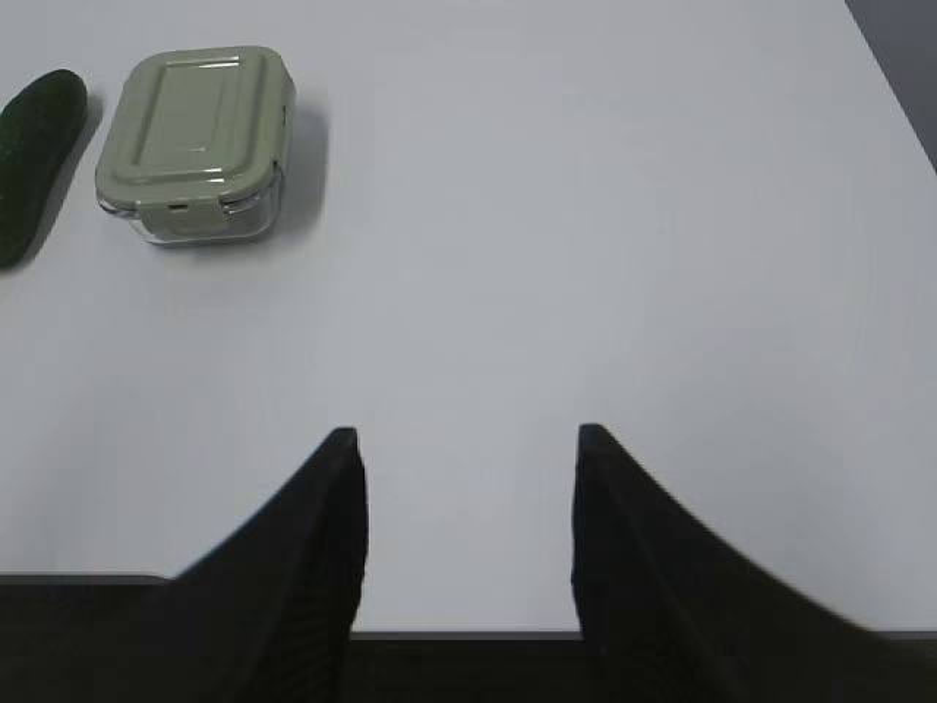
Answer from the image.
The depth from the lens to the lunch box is 0.42 m.
